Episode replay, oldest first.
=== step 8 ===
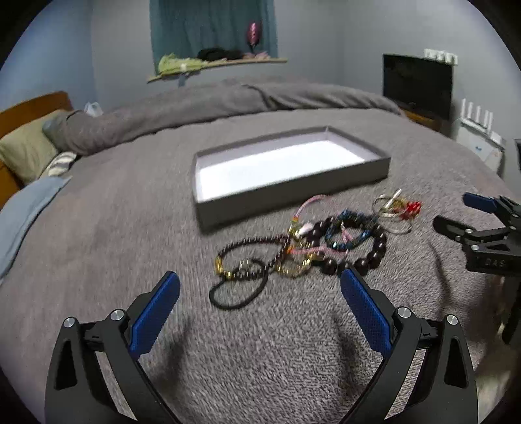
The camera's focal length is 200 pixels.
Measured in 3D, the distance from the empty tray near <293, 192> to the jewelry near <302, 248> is 78 mm.
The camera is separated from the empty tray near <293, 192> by 234 mm.
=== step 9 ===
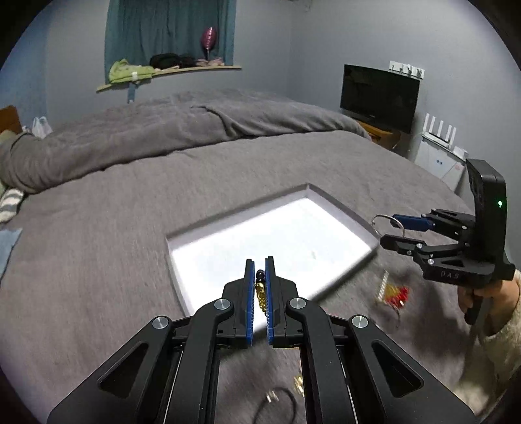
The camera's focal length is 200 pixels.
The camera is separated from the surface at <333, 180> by 483 mm.
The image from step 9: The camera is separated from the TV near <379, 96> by 1168 mm.
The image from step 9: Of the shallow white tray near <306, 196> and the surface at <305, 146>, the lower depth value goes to the shallow white tray near <306, 196>.
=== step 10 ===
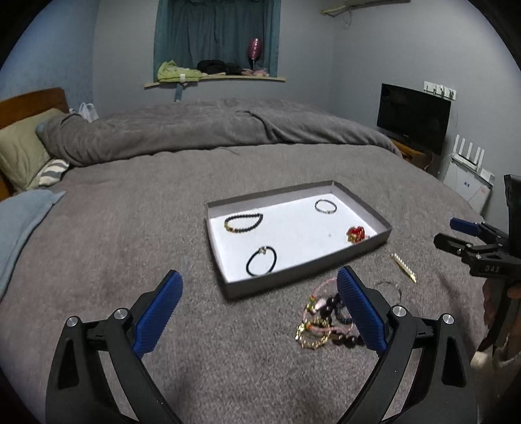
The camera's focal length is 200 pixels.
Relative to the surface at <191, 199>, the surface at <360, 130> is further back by 434 mm.
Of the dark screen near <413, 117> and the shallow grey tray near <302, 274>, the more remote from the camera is the dark screen.
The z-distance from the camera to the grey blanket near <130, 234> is 324 mm.
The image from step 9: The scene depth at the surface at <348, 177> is 500 mm.
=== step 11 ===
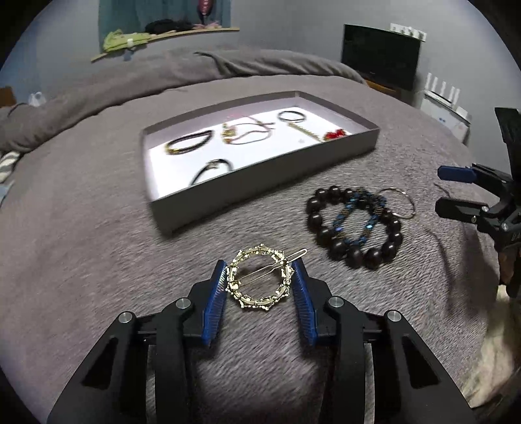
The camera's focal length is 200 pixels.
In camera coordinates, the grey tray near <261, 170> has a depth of 162 mm.
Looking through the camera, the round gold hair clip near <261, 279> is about 124 mm away.
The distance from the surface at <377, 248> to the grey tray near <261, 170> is 114 mm.
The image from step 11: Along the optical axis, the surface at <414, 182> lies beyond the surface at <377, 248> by 57 mm.
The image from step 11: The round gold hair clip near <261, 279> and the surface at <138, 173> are 200 mm apart.
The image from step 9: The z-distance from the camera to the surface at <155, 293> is 235 mm.
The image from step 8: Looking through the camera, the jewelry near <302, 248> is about 182 mm away.
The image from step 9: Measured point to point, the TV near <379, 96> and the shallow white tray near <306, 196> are 1446 mm apart.
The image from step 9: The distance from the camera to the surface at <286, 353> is 182 mm.
